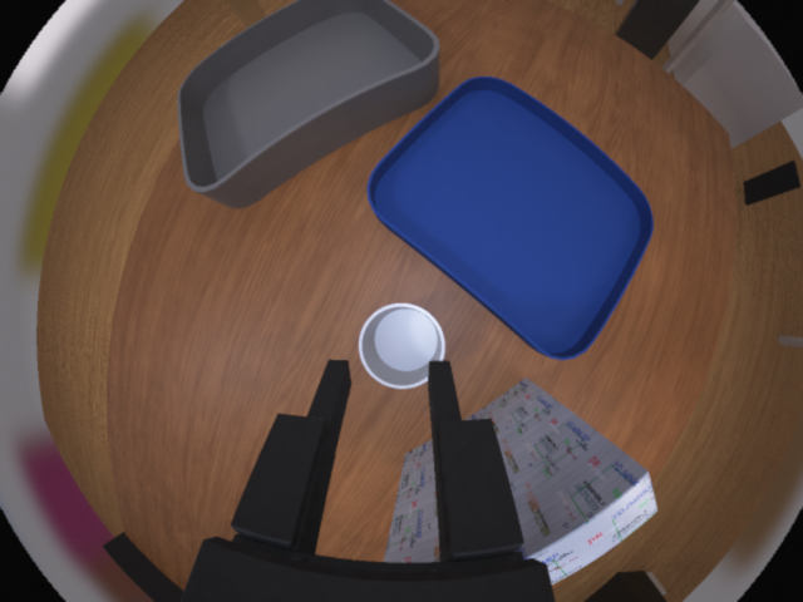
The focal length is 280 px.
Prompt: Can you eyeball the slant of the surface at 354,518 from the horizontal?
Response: 0°

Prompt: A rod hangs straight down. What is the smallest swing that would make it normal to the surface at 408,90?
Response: 90°

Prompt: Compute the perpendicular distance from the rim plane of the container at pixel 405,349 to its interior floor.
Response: 4.1 centimetres

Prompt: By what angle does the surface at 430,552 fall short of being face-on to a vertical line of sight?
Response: 90°

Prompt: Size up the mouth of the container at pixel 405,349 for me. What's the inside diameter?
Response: 6.3 centimetres

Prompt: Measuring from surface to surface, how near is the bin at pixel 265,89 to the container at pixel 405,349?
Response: 18.1 centimetres

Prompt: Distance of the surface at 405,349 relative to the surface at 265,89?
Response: 39.6 centimetres

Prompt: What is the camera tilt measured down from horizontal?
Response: 84°

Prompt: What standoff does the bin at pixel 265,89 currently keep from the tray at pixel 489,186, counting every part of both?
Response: 2.2 centimetres

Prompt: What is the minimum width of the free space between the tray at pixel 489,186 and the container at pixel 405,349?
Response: 3.7 centimetres

